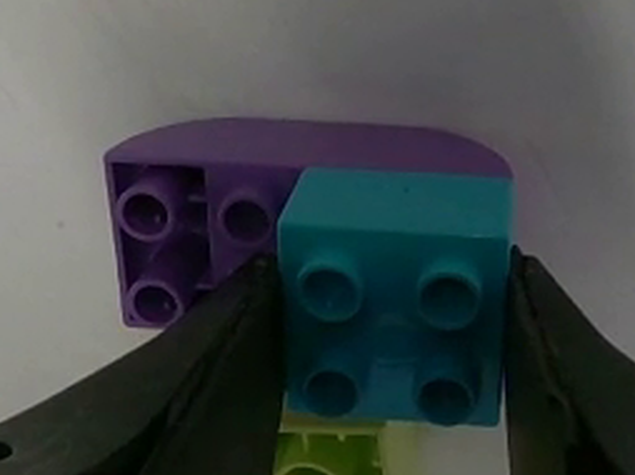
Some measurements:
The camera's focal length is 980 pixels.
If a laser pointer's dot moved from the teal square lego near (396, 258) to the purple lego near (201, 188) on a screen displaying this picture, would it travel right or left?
left
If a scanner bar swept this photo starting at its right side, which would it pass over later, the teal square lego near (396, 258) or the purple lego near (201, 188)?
the purple lego
